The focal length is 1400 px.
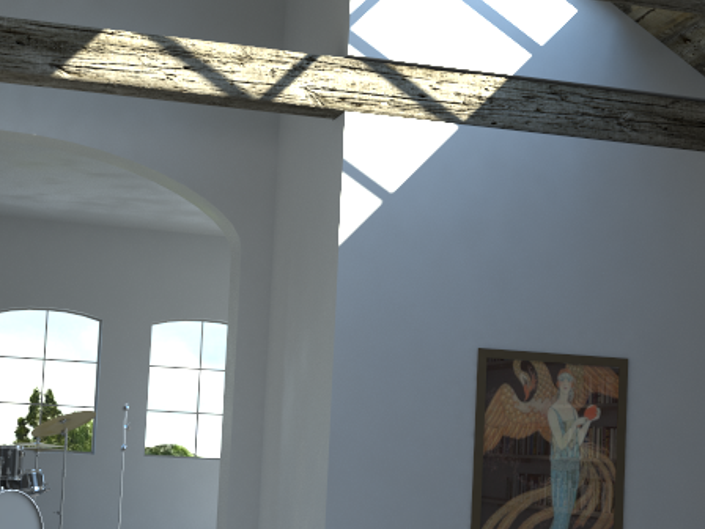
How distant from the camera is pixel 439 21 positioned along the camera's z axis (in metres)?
6.38

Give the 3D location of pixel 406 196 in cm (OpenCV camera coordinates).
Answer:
(24, -30, 624)

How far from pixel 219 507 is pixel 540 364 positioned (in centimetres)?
202

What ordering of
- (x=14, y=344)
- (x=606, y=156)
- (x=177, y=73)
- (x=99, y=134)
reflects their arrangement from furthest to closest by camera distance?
(x=14, y=344), (x=99, y=134), (x=606, y=156), (x=177, y=73)

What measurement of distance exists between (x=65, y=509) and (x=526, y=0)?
23.4 ft

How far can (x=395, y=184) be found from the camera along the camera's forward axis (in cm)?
623

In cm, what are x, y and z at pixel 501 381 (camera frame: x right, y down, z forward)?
(67, 53, 627)

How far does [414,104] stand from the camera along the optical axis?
20.7 feet

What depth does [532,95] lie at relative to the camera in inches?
256

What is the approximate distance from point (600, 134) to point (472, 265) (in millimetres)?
898

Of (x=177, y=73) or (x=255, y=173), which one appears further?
(x=255, y=173)

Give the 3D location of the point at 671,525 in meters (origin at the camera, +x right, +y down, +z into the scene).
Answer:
(1.47, 1.20, 6.44)

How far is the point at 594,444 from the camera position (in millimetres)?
6366

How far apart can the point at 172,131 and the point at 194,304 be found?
5.29 metres

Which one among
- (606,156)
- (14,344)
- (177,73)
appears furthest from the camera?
(14,344)

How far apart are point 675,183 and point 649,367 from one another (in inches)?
34.6

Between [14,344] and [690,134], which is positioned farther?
[14,344]

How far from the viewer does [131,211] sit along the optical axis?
37.5 ft

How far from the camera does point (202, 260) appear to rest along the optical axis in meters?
12.5

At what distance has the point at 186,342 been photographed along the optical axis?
40.9 feet

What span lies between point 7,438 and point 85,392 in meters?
0.78

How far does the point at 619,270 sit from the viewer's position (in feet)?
21.3

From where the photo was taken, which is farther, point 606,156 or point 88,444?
point 88,444
